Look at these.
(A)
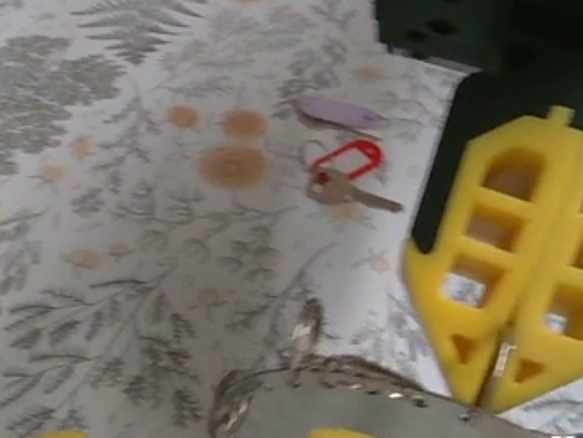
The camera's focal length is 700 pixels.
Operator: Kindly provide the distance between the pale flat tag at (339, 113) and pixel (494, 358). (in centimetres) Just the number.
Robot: 30.9
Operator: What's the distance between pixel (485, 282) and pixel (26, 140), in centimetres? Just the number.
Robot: 32.2
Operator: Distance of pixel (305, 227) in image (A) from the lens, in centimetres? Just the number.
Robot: 37.9
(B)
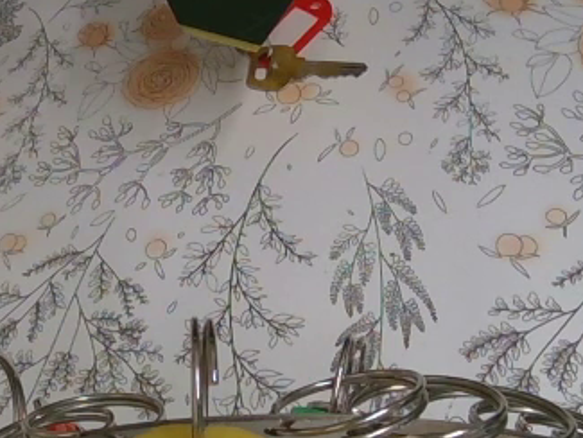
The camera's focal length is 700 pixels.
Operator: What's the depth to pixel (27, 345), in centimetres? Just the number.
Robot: 26.4
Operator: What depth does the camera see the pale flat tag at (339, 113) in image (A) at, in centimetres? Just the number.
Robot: 44.7
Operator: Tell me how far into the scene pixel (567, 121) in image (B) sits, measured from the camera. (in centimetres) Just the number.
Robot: 28.8
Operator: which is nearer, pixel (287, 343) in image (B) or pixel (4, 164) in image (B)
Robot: pixel (287, 343) in image (B)
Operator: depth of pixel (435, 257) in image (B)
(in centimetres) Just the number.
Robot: 26.3
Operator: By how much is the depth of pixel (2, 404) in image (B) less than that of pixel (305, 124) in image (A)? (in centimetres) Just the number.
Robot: 19.1
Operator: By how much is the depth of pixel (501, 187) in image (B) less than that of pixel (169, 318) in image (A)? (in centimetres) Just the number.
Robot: 5.1
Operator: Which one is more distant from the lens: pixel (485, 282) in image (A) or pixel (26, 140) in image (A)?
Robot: pixel (26, 140) in image (A)
